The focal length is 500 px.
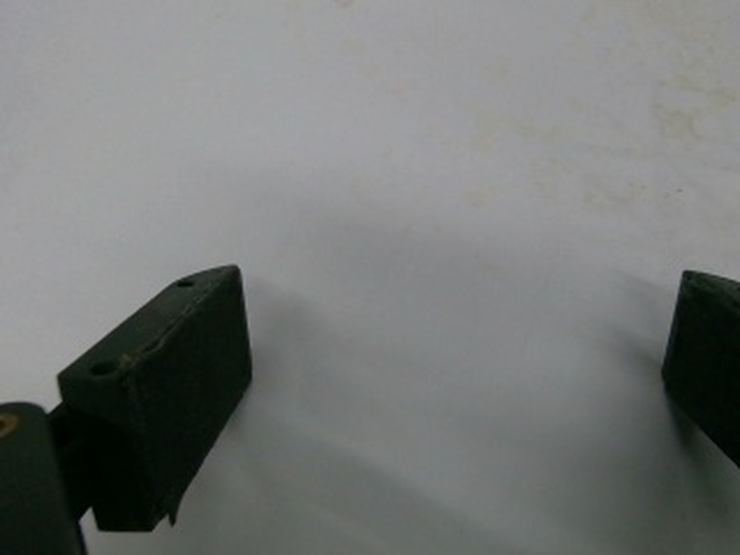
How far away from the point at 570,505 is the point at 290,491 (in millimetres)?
51

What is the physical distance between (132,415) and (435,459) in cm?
5.5

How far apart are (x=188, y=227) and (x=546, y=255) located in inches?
3.19

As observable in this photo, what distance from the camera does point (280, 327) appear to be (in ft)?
0.347

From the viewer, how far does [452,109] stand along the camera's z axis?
12.8 centimetres

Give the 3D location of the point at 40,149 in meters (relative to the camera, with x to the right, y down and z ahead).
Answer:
(-0.081, -0.032, 0.131)

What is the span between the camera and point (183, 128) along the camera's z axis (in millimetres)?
131

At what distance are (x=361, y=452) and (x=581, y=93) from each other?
0.347 ft

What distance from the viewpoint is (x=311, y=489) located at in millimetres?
92

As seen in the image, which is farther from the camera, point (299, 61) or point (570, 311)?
point (299, 61)

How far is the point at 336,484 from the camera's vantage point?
0.302 ft

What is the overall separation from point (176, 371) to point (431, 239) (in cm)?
6.3

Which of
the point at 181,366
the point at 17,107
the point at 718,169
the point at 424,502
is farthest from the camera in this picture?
the point at 17,107

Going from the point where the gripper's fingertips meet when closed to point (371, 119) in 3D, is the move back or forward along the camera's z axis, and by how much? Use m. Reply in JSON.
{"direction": "forward", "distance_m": 0.018}

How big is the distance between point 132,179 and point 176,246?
0.023 m

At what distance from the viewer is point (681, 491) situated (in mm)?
86

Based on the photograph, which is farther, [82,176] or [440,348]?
[82,176]

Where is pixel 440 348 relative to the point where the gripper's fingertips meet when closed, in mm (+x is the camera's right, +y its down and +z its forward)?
(-5, 6, -10)

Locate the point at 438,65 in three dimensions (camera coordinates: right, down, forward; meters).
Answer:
(0.019, -0.058, 0.136)

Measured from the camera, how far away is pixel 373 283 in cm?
10.9

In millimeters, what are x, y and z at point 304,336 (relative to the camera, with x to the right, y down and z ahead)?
(-13, 12, 105)

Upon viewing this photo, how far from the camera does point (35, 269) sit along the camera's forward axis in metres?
0.115

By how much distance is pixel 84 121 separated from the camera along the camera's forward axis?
134mm

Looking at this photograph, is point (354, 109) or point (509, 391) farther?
point (354, 109)

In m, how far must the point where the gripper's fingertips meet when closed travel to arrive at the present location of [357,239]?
0.028

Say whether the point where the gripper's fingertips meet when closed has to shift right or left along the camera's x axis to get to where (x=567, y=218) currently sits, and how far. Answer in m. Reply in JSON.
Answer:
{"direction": "right", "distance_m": 0.027}

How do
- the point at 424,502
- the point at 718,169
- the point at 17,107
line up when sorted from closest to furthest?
the point at 424,502 → the point at 718,169 → the point at 17,107
